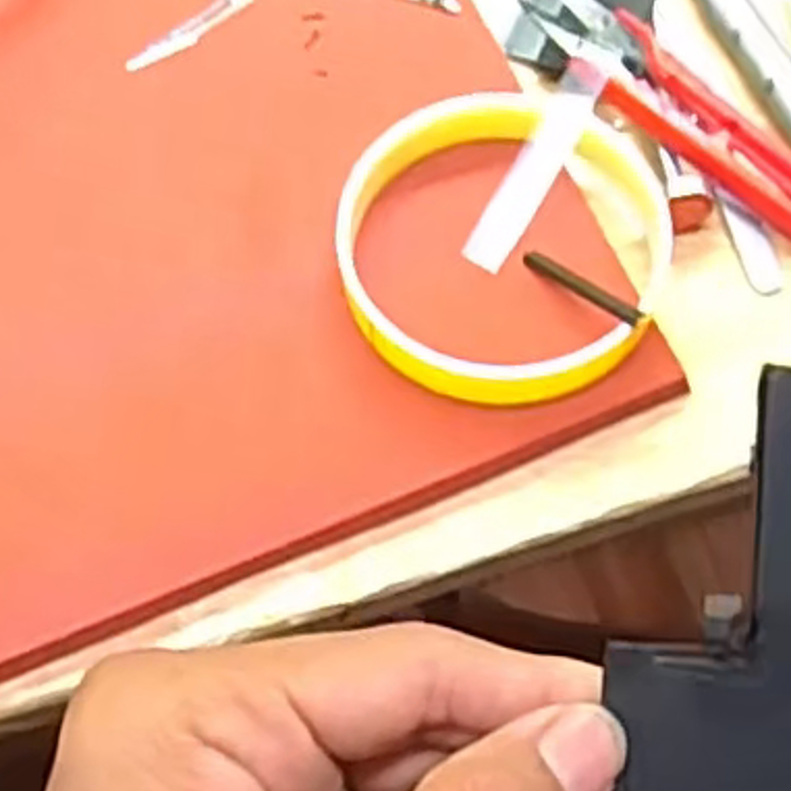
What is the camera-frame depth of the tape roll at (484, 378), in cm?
30.8
